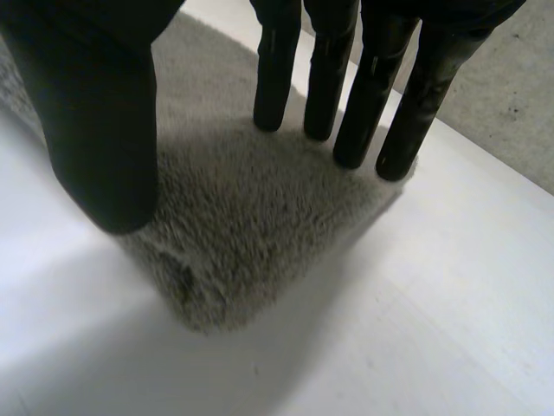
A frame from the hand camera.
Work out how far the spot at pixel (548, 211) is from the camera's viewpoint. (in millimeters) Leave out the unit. 508
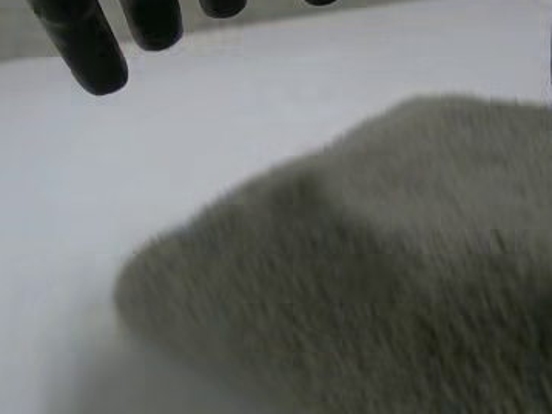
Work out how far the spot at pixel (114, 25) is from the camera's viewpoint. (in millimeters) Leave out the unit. 700
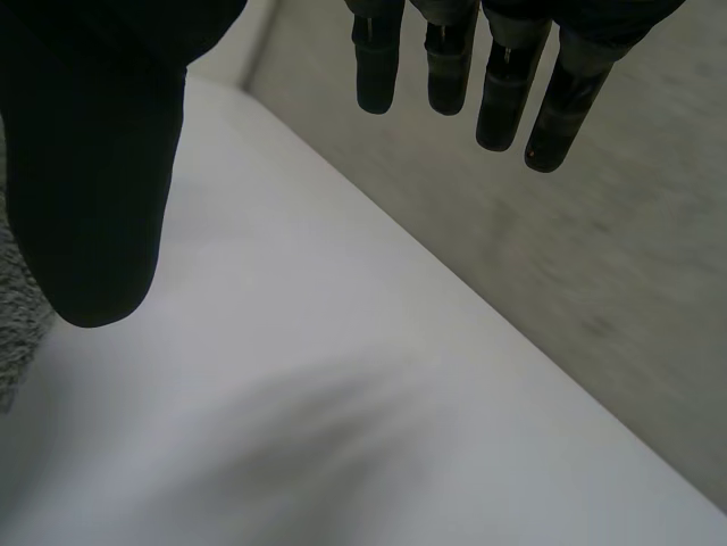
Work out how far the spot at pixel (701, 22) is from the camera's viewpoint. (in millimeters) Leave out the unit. 464
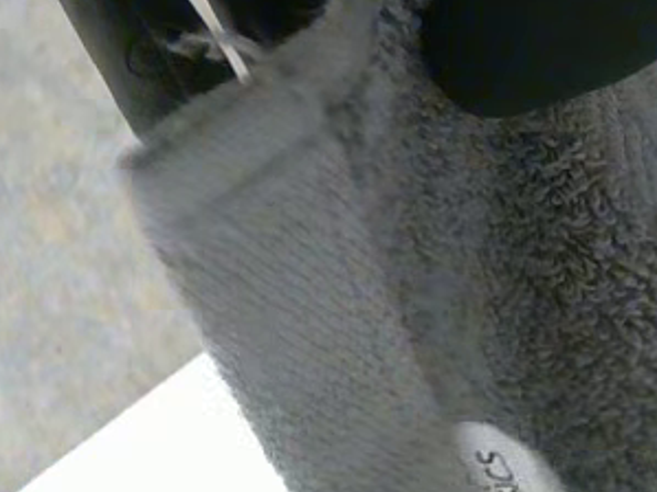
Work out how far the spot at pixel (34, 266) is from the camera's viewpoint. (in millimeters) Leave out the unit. 658
